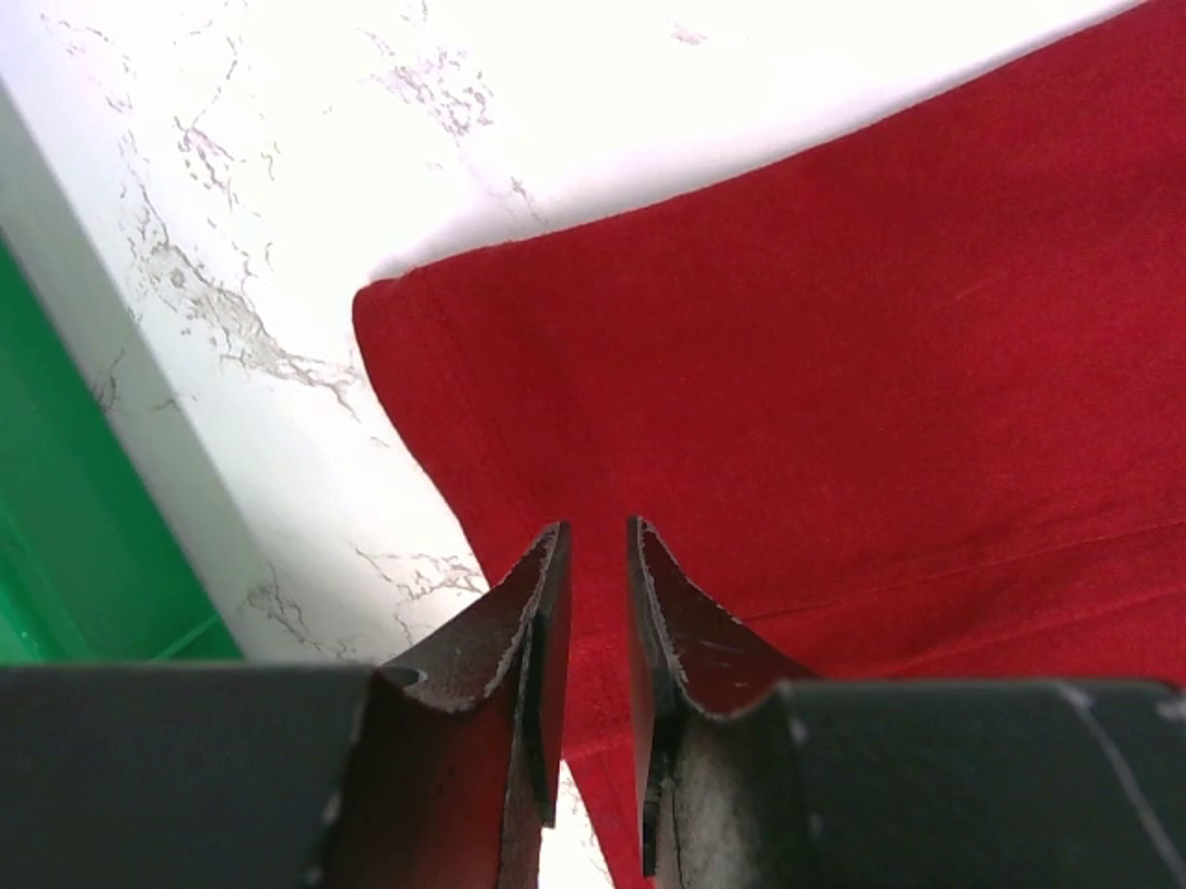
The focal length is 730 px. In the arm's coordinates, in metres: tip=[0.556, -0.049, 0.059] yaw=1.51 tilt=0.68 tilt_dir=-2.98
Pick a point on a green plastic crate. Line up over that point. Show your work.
Green plastic crate: pixel (100, 584)
Where the gripper would land: (623, 488)
Offset right in the picture ≈ -0.124 m
Offset up in the picture ≈ -0.021 m
Picture right, in the arm's axes = (cos(yaw), sin(yaw)) = (cos(1.51), sin(1.51)) = (0.061, 0.998)
Picture up, in the arm's axes = (-sin(yaw), cos(yaw)) = (-0.998, 0.061)
Move = offset right * picture right + offset up * picture up = -0.124 * (0.061, 0.998) + (-0.021) * (-0.998, 0.061) = (0.013, -0.125) m
Target = tip + move = (0.556, -0.049) + (0.013, -0.125) = (0.569, -0.174) m
Distance to move = sqrt(0.013^2 + (-0.125)^2) = 0.126 m
Lined up already (within 0.02 m)? 0.126 >= 0.02, so no
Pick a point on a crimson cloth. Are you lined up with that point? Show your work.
Crimson cloth: pixel (875, 369)
Where the gripper would land: (623, 488)
Offset right in the picture ≈ 0.059 m
Offset up in the picture ≈ 0.031 m
Picture right, in the arm's axes = (cos(yaw), sin(yaw)) = (cos(1.51), sin(1.51)) = (0.061, 0.998)
Picture up, in the arm's axes = (-sin(yaw), cos(yaw)) = (-0.998, 0.061)
Move = offset right * picture right + offset up * picture up = 0.059 * (0.061, 0.998) + 0.031 * (-0.998, 0.061) = (-0.027, 0.061) m
Target = tip + move = (0.556, -0.049) + (-0.027, 0.061) = (0.529, 0.012) m
Distance to move = sqrt((-0.027)^2 + 0.061^2) = 0.067 m
Lined up (within 0.02 m)? 0.067 >= 0.02, so no
